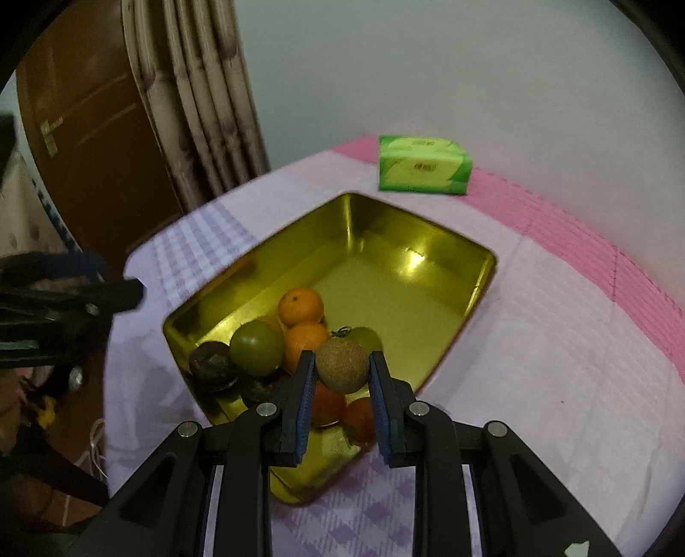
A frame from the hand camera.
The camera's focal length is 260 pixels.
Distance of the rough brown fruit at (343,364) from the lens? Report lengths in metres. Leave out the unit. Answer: 0.11
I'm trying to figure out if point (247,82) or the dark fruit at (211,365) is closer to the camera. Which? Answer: dark fruit at (211,365)
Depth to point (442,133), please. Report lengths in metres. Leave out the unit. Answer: 0.42
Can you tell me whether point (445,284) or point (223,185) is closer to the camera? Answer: point (445,284)
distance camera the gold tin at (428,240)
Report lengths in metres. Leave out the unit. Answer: 0.24
